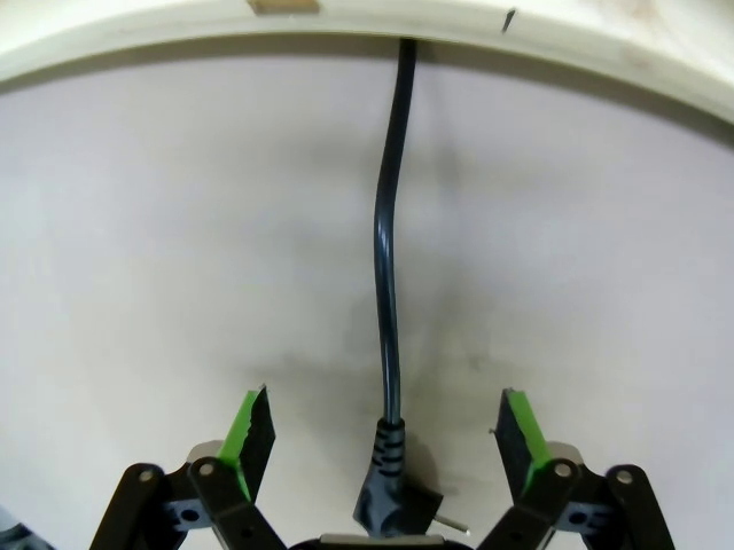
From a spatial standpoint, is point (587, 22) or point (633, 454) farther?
point (633, 454)

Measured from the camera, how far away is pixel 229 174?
0.170 metres

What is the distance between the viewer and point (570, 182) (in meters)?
0.149

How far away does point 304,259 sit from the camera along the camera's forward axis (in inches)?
6.75

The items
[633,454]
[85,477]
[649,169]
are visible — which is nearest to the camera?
[649,169]

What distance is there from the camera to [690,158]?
5.40 inches

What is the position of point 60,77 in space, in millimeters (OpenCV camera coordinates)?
(-183, -123, 176)

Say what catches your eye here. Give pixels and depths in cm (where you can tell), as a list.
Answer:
- cable (389, 264)
- small black plug (390, 499): 15.9 cm

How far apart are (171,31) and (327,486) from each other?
0.208 metres

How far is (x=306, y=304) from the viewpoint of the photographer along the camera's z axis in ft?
0.573

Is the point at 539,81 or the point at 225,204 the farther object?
the point at 225,204

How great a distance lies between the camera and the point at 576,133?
14.5 cm

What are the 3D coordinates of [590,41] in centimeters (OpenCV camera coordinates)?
(5.9, -6.5, 8.6)

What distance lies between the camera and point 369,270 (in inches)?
6.62

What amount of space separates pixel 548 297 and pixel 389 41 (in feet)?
0.403

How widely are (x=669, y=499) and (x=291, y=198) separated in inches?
9.89

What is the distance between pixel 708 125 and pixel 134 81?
276 mm

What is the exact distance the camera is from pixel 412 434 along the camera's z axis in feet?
0.583
